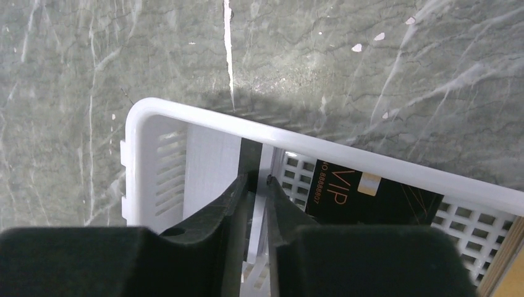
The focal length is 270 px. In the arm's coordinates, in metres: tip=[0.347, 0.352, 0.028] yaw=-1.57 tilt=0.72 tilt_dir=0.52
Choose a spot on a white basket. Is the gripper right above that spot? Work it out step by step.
White basket: pixel (180, 145)
Spot straight below the gripper: (257, 180)
Gap right in the image ≈ -0.054 m
Gap up in the image ≈ 0.014 m
Image right, in the arm's axes = (cos(yaw), sin(yaw)) = (cos(-1.57), sin(-1.57)) = (0.001, -1.000)
Image up, in the arm's axes = (-sin(yaw), cos(yaw)) = (1.000, 0.001)
Move = gap right × image right + gap up × image up = -0.054 × (0.001, -1.000) + 0.014 × (1.000, 0.001) = (0.014, 0.054) m
Goal = tip + move = (0.347, 0.352) + (0.014, 0.054) = (0.361, 0.406) m
Length of the move = √(0.014² + 0.054²) = 0.056 m
Lined up (within 0.02 m)? 0.056 ≥ 0.02, so no
